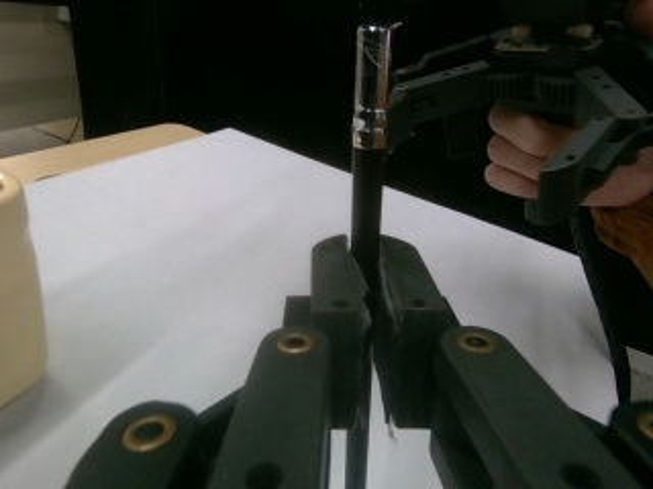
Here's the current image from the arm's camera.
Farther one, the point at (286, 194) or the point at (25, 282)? point at (286, 194)
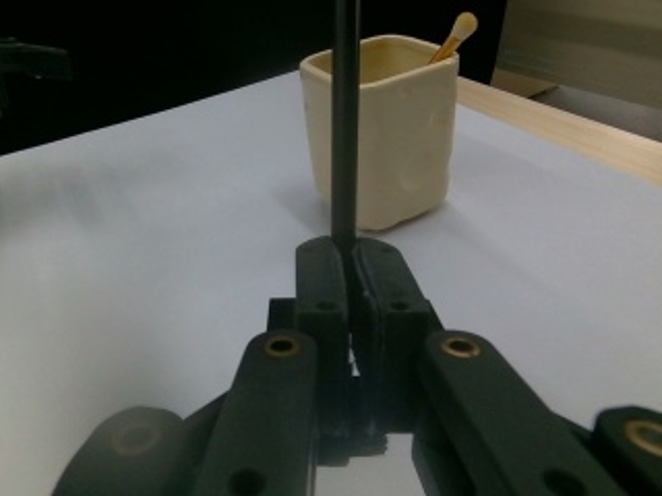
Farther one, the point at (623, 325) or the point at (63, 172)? point at (63, 172)
